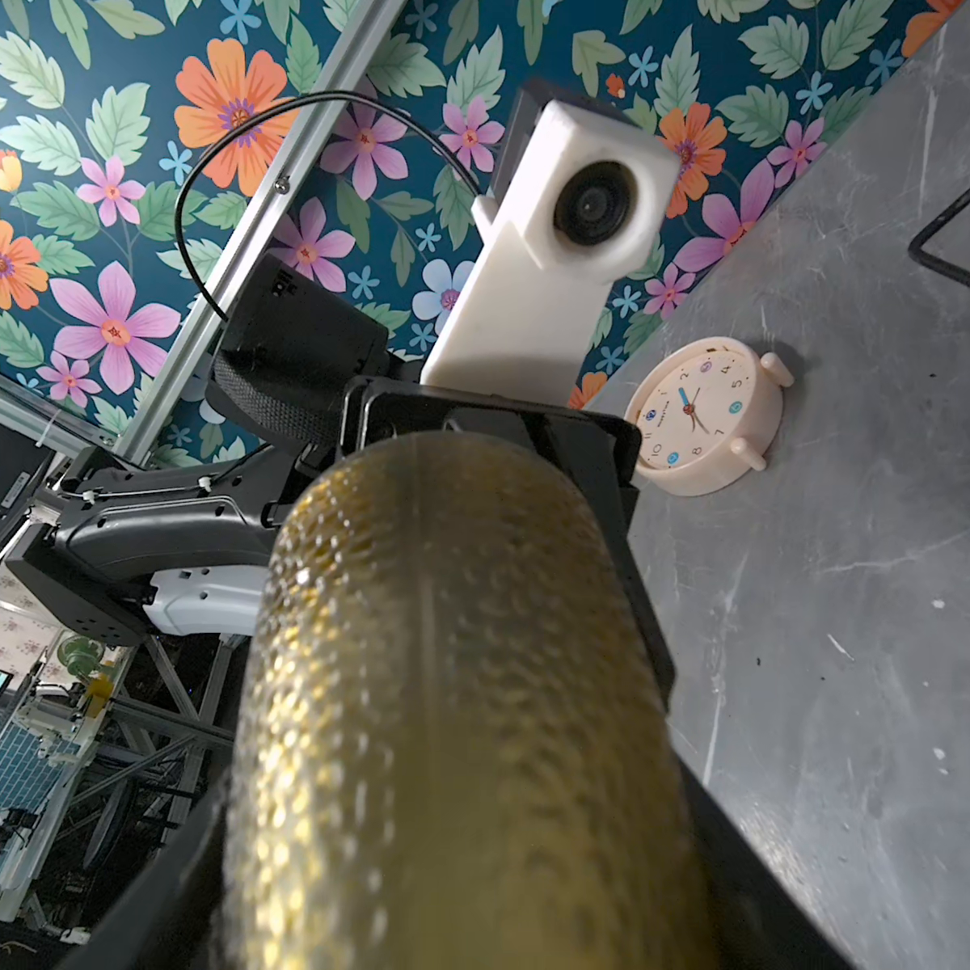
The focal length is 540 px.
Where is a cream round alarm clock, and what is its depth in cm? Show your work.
Pixel: (702, 412)
Edges: (678, 495), (728, 338)
Span in the image = sqrt((728 - 678)^2 + (495 - 338)^2) = 165 px
True span ≈ 13.1 cm
Depth = focal length * true span / span in the image = 540 * 13.1 / 165 = 42.9 cm
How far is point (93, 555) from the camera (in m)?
0.348
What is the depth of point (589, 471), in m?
0.144
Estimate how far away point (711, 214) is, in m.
0.608
